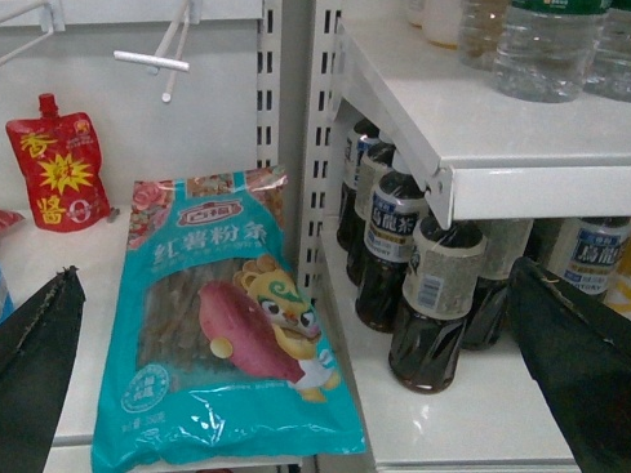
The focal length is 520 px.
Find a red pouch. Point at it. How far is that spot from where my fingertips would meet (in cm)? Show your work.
Where the fingertips would meet: at (289, 291), depth ≈ 10.0 cm
Red pouch: at (57, 150), depth ≈ 60.5 cm
Ahead = object depth - fingertip depth = 60.5 - 10.0 = 50.5 cm
Right of the fingertips ≈ -22.6 cm
Down from the fingertips ≈ -5.1 cm
Total distance = sqrt(ahead^2 + right^2 + down^2) = sqrt(50.5^2 + (-22.6)^2 + (-5.1)^2) = 55.6 cm
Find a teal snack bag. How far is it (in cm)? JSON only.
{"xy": [221, 369], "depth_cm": 41.1}
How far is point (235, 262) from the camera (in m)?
0.513
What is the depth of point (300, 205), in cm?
74.5
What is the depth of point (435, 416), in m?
0.476
